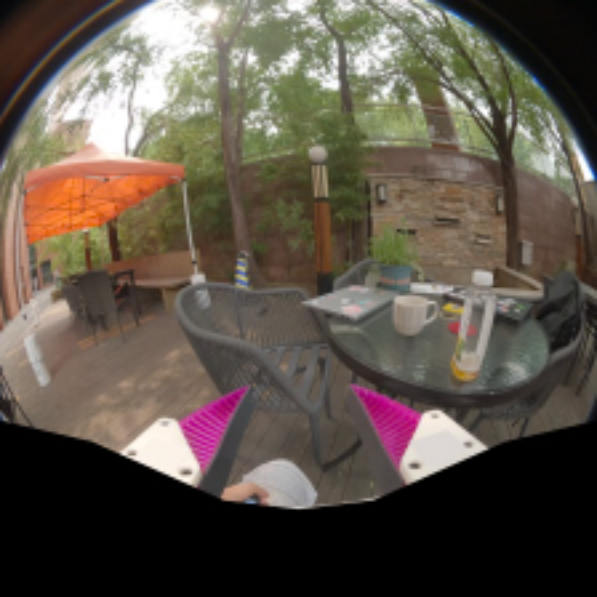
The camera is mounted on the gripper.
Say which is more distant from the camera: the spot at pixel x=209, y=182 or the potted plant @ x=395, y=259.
the spot at pixel x=209, y=182
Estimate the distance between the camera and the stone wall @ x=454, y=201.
around 2.62 m
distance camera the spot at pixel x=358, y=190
around 2.85 m
